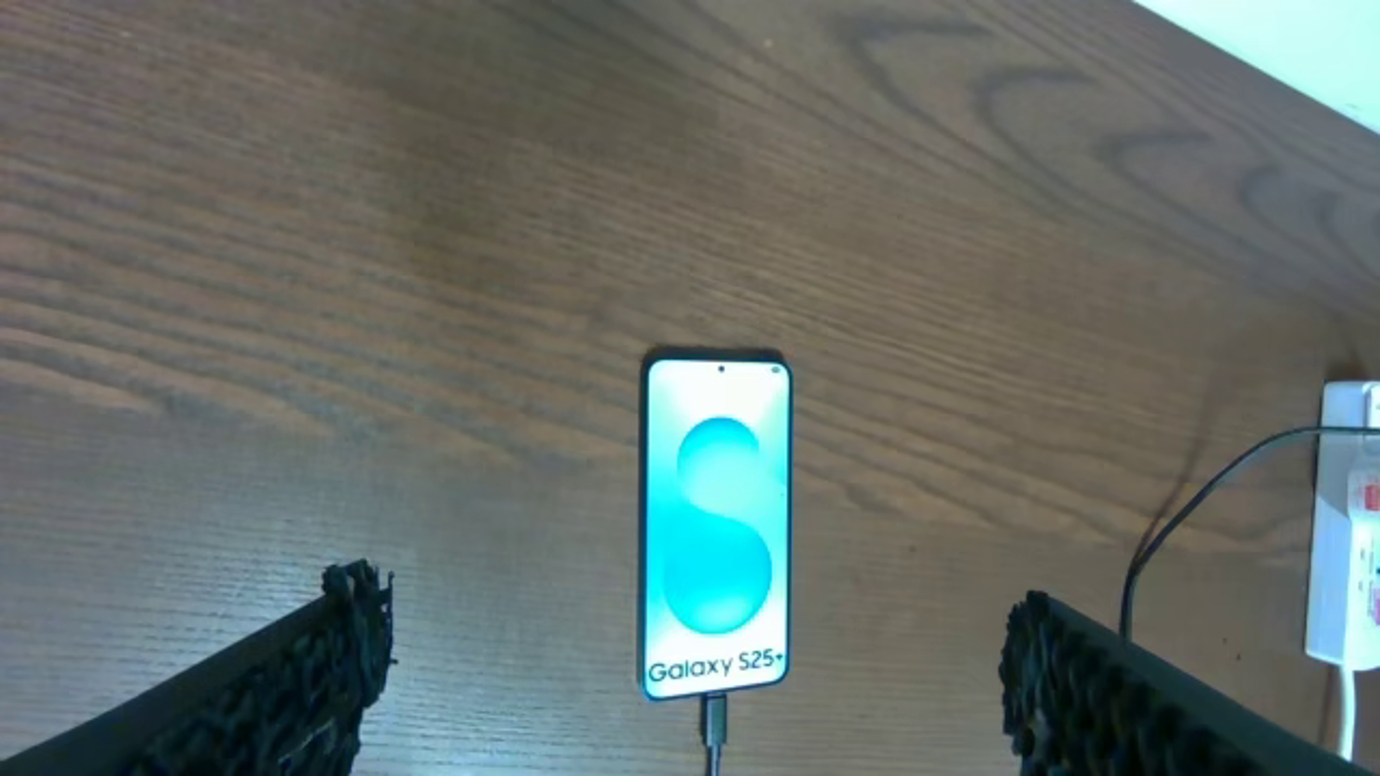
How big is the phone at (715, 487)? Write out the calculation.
Physical size ≈ 16.1 cm
Opposite edges: (714, 691), (717, 350)
Apparent size = √((717 - 714)² + (691 - 350)²) = 341 px
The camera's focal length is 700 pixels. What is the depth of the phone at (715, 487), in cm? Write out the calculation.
Depth = focal length · physical size / apparent size = 700 · 16.1 / 341 = 33.0 cm
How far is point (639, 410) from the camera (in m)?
0.326
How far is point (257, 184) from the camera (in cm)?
27.2
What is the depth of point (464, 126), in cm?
30.1
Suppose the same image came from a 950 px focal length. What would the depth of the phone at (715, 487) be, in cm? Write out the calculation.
Depth = focal length · physical size / apparent size = 950 · 16.1 / 341 = 44.9 cm
